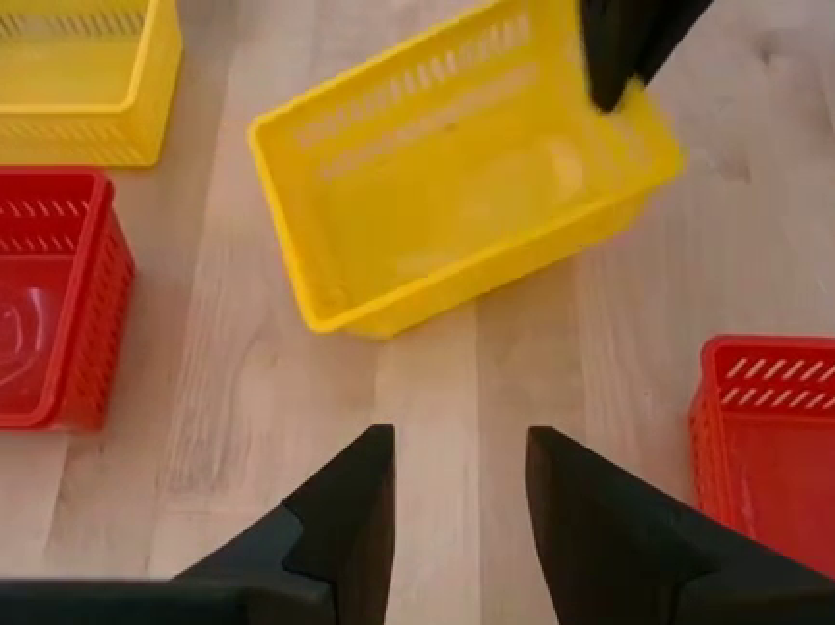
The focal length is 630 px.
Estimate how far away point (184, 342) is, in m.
0.299
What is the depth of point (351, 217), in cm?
29.9
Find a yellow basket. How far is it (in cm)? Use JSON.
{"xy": [446, 164], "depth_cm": 29.5}
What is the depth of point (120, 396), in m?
0.291
